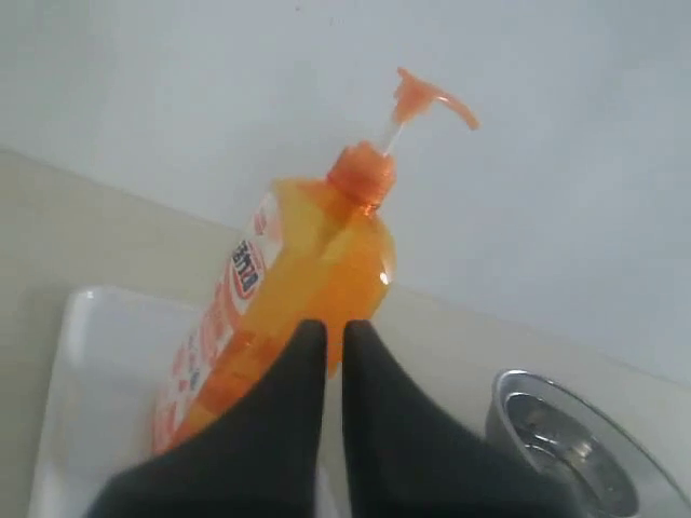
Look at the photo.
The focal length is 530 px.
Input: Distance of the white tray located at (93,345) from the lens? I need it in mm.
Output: approximately 418 millimetres
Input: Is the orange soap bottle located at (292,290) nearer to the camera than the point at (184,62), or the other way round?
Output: the orange soap bottle located at (292,290)
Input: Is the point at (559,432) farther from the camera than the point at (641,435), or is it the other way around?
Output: the point at (641,435)
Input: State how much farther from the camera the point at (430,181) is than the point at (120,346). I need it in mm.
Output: approximately 294 millimetres
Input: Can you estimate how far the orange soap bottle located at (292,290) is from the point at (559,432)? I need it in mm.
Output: approximately 400 millimetres
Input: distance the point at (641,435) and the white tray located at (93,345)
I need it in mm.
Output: approximately 741 millimetres
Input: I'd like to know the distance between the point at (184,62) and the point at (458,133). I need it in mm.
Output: approximately 346 millimetres
